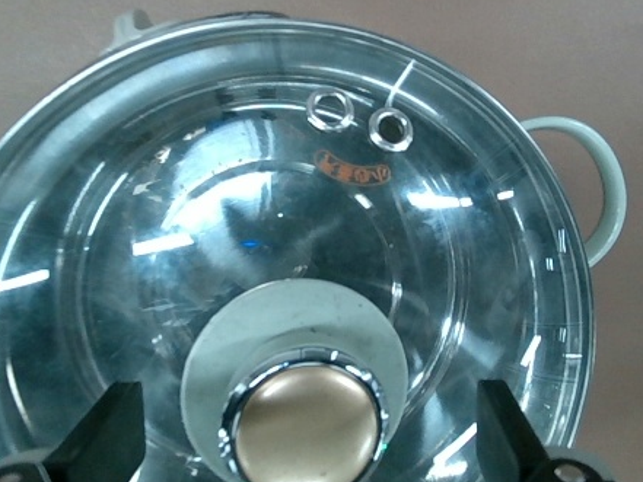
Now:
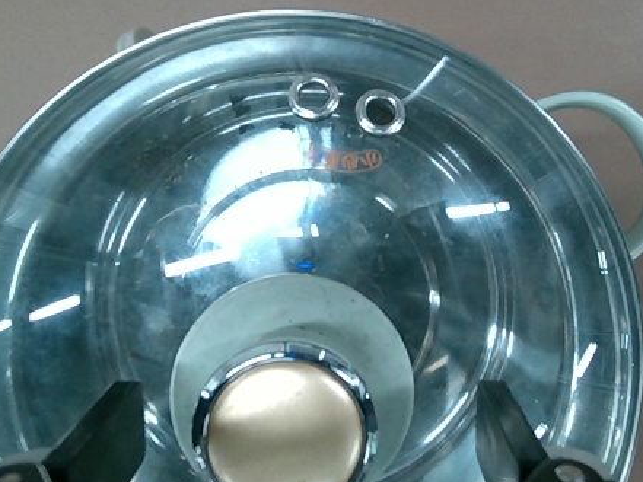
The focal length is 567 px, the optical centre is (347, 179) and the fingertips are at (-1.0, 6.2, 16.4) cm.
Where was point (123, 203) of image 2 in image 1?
[96, 183]
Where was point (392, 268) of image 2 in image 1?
[359, 260]
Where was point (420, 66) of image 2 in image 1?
[427, 87]
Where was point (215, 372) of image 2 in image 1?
[237, 374]
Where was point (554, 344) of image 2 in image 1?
[511, 337]
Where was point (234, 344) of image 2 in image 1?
[247, 344]
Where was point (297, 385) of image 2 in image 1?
[320, 387]
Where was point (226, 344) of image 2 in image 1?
[240, 343]
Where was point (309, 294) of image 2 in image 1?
[321, 299]
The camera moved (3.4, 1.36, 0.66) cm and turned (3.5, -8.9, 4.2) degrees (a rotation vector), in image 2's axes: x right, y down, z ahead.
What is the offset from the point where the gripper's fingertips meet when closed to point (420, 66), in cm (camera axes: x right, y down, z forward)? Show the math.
Match in image 1: (427, 87)
Lens distortion: small
Without the rotation = (427, 87) rotated by (-3.5, 8.9, -4.2) degrees = (512, 111)
Parallax in x = 512 - 420 = 92 px
Pixels from centre = 512 - 347 = 165 px
Depth = (focal length · move right - pixels from centre · move ahead) / parallax = (567 · 3.4 - 165 · 0.66) / 92 = (1927.8 - 108.9) / 92 = 1818.9 / 92 = 19.8 cm
Right of the camera = (x - centre x) · depth / focal length = (420 - 347) · 19.8 / 567 = 2.5 cm
Down from the camera = (y - centre y) · depth / focal length = (66 - 179) · 19.8 / 567 = -3.9 cm
From the fingertips = (right, down, depth) - fingertips = (2.5, -3.9, 19.8) - (-1.0, 6.2, 16.4) = (3.5, -10.1, 3.4) cm
Between the fingers? no
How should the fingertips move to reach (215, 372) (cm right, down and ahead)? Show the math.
Match in image 1: (237, 374)
Lens distortion: small
Without the rotation = (237, 374) rotated by (-3.5, 8.9, -4.2) degrees = (341, 415)
Parallax in x = 341 - 215 = 126 px
Pixels from centre = 341 - 347 = -6 px
Depth = (focal length · move right - pixels from centre · move ahead) / parallax = (567 · 3.4 - (-6) · 0.66) / 126 = (1927.8 - (-3.96)) / 126 = 1931.76 / 126 = 15.3 cm
Right of the camera = (x - centre x) · depth / focal length = (215 - 347) · 15.3 / 567 = -3.6 cm
Down from the camera = (y - centre y) · depth / focal length = (372 - 179) · 15.3 / 567 = 5.2 cm
From the fingertips = (right, down, depth) - fingertips = (-3.6, 5.2, 15.3) - (-1.0, 6.2, 16.4) = (-2.6, -1.0, -1.1) cm
Between the fingers? maybe
